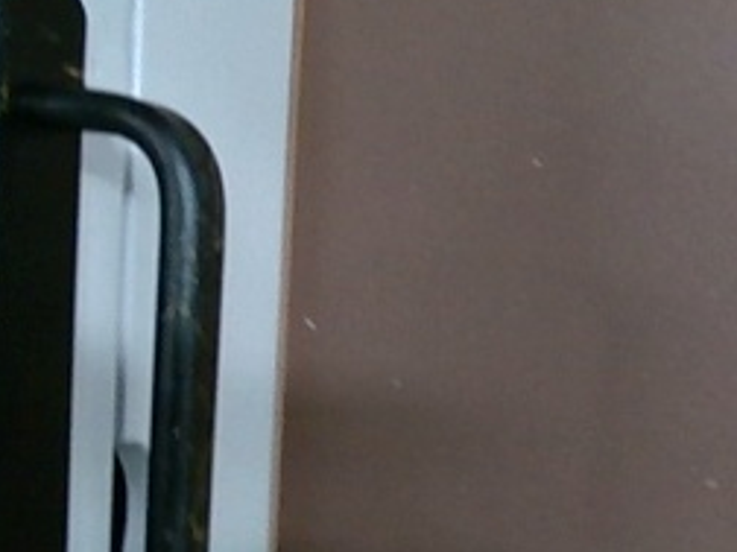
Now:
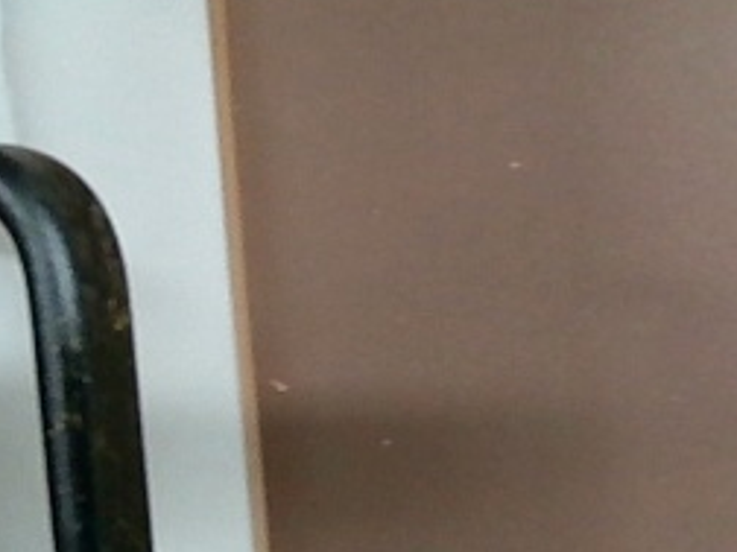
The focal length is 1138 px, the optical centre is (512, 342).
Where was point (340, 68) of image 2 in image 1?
[397, 60]
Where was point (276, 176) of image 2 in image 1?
[328, 145]
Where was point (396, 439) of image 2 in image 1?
[402, 382]
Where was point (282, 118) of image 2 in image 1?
[340, 95]
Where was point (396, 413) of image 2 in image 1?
[405, 359]
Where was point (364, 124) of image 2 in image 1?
[411, 110]
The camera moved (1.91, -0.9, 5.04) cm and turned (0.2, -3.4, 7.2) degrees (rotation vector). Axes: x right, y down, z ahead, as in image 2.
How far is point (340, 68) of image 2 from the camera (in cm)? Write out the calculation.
Same point in image 1: (397, 60)
Lens distortion: small
Without the rotation = (397, 60) rotated by (-0.2, 3.4, -7.2) degrees = (431, 78)
Parallax in x = 431 - 340 = 91 px
Pixels from centre = 431 - 512 = -81 px
Depth = (focal length * move right - pixels from centre * move ahead) / parallax = (1138 * 1.91 - (-81) * 5.04) / 91 = (2173.58 - (-408.24)) / 91 = 2581.82 / 91 = 28.4 cm
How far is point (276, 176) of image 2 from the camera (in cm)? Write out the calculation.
Same point in image 1: (328, 145)
Lens distortion: small
Without the rotation = (328, 145) rotated by (-0.2, 3.4, -7.2) degrees = (374, 171)
Parallax in x = 374 - 276 = 98 px
Pixels from centre = 374 - 512 = -138 px
Depth = (focal length * move right - pixels from centre * move ahead) / parallax = (1138 * 1.91 - (-138) * 5.04) / 98 = (2173.58 - (-695.52)) / 98 = 2869.1 / 98 = 29.3 cm
